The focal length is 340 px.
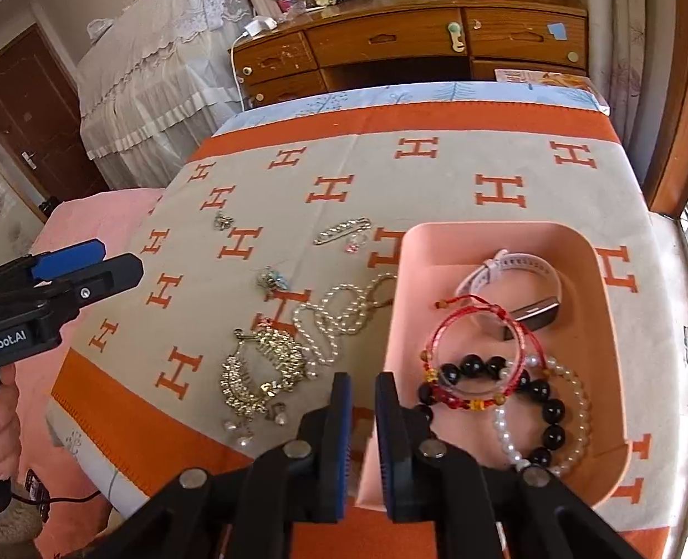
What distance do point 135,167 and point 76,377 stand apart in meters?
1.744

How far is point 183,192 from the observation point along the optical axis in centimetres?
48.6

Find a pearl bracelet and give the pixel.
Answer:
(571,428)

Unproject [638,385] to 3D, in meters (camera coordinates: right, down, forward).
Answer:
(0.191, 0.067, 0.149)

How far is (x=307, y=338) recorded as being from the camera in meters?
0.254

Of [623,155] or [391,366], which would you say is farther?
[623,155]

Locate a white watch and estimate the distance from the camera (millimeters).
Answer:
[519, 262], 222 millimeters

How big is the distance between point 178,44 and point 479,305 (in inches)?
58.82

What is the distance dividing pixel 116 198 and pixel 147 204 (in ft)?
1.007

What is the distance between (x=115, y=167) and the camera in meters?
1.806

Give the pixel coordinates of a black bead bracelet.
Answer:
[527,400]

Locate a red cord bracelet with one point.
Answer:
(477,334)

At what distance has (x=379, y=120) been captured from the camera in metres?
0.418

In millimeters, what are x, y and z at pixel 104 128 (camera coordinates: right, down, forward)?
(-1438, -913, 1502)

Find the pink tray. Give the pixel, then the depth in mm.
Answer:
(605, 334), 147 mm

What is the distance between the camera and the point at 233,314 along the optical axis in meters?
0.296

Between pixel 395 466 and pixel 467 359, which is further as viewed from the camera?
pixel 467 359

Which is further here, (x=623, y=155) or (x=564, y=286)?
(x=623, y=155)

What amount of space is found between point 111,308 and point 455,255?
0.424 metres

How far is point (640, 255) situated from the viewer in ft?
0.645

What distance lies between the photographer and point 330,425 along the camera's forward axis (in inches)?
3.21

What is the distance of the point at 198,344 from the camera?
28.9cm
